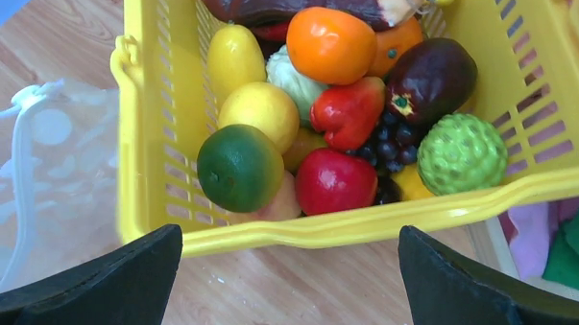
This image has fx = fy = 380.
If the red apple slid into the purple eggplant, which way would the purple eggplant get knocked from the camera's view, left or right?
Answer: Right.
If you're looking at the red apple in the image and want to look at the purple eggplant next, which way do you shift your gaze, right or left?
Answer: Right.
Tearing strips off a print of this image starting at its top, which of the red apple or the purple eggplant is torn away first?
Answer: The purple eggplant.
